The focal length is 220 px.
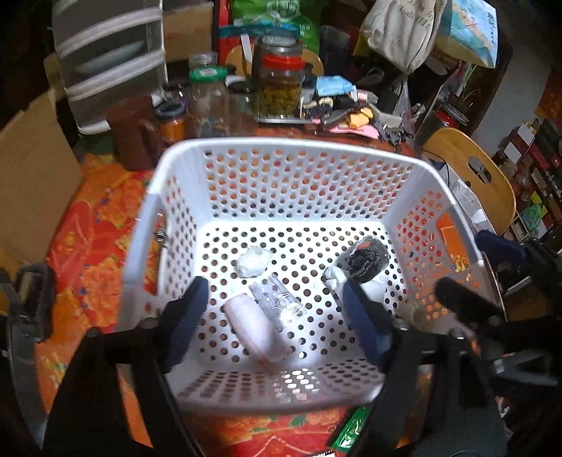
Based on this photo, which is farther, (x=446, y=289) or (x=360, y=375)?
(x=360, y=375)

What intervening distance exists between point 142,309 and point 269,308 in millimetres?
135

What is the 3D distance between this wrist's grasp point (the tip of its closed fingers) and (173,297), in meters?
0.095

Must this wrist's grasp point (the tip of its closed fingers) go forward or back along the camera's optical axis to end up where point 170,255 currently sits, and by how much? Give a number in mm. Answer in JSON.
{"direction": "forward", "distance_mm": 37}

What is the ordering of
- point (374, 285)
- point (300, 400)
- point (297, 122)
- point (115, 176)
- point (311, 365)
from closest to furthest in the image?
1. point (300, 400)
2. point (311, 365)
3. point (374, 285)
4. point (115, 176)
5. point (297, 122)

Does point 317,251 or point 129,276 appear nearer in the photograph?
point 129,276

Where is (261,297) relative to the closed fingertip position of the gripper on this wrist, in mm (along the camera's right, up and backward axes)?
(-14, -44, -87)

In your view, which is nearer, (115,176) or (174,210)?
(174,210)

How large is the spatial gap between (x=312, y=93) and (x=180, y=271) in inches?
18.42

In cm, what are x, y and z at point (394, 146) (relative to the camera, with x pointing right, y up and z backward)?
(29.9, 18.8, -45.2)

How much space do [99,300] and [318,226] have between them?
0.307 metres

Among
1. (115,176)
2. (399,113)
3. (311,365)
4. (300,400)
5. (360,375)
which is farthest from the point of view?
(399,113)

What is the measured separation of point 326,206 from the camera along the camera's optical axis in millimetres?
264

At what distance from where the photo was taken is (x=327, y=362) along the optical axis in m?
0.182

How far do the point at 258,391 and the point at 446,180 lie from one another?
2.313ft

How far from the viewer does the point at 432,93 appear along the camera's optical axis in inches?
24.95

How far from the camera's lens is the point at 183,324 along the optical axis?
8.0 cm

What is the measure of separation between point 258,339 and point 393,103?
0.631 metres

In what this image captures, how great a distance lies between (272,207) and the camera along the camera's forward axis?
0.844 ft

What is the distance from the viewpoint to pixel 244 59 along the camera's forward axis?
2.047 feet

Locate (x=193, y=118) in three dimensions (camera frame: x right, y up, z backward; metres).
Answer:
(-0.130, 0.166, -0.301)

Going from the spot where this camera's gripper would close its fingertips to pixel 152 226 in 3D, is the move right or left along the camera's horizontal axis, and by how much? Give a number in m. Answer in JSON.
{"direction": "left", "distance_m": 0.085}

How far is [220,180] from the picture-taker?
21.6cm

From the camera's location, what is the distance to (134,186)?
11.71 inches

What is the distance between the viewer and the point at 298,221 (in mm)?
277

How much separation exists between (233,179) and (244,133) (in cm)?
19.1

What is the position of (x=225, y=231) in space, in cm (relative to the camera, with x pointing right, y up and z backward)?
(-5.9, -1.1, -25.9)
